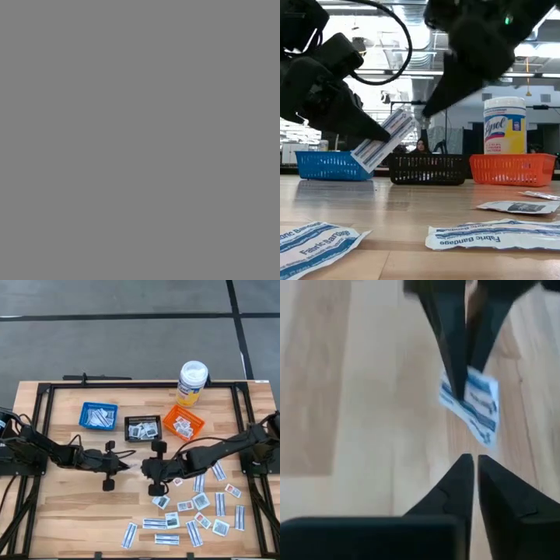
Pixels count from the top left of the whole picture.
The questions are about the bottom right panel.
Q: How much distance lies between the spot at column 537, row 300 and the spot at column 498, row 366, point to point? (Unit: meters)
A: 0.117 m
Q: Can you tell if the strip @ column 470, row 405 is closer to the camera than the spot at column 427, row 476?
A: yep
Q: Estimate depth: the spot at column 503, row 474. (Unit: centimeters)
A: 8.1 cm
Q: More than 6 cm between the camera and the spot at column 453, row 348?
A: yep
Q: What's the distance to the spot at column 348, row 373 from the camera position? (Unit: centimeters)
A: 21.7 cm
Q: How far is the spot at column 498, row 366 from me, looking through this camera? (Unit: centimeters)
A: 24.1 cm
